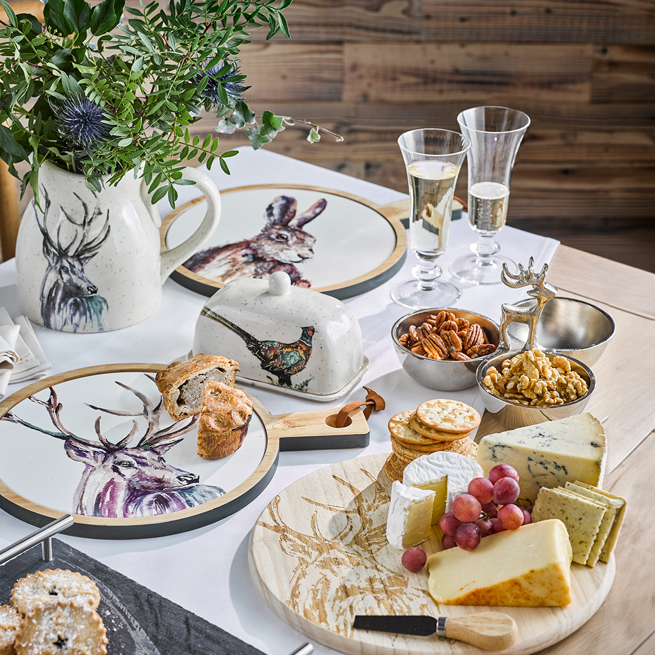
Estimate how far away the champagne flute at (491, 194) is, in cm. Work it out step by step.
Edges: (494, 106), (484, 283)
True size ≈ 30.6 cm
Apparent size = √((494 - 484)² + (283 - 106)²) = 177 px
Focal length ≈ 850 px
Depth = focal length × true size / apparent size = 850 × 30.6 / 177 = 146.9 cm
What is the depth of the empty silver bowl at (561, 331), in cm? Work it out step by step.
Edges: (509, 324), (605, 349)
True size ≈ 15.7 cm
Apparent size = √((605 - 509)² + (349 - 324)²) = 99 px
Depth = focal length × true size / apparent size = 850 × 15.7 / 99 = 134.8 cm
